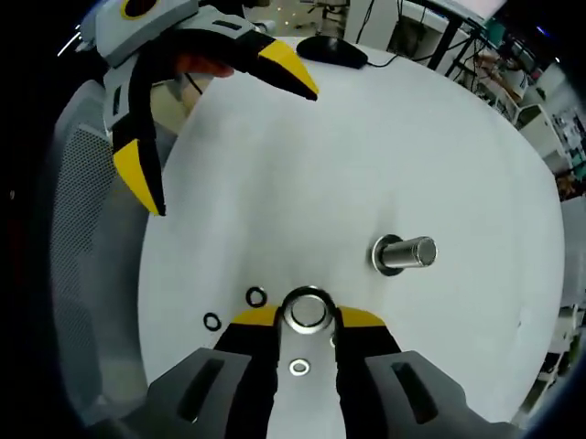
[request] What depth does the camera see pixel <222, 228> at? Report lengths in mm. Answer in JSON.
[reply] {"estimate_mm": 167}
[request] How far back from pixel <355, 244> is pixel <220, 92> along the optical axis? Report lengths in mm. Answer in JSON.
[reply] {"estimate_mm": 41}
[request] Estimate the distance from the camera to pixel <365, 71>. Report lengths in mm. Answer in JSON.
[reply] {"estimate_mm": 214}
[request] camera to pixel <240, 219> distance pls
Report lengths in mm. Answer in JSON.
[reply] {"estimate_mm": 168}
[request] Need depth of pixel <396, 255> from the camera. Report lengths in mm. Answer in JSON.
[reply] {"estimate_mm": 123}
[request] For the log: distance between pixel <222, 228> and pixel <396, 255>? Report lengths in mm. Answer in JSON.
[reply] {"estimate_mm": 145}
[request] what is distance of pixel <239, 151> to the camera
Report lengths in mm. Answer in JSON.
[reply] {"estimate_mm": 183}
[request] What distance separates pixel <355, 244> from pixel <239, 151>? Report lengths in mm. Answer in JSON.
[reply] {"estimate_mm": 145}
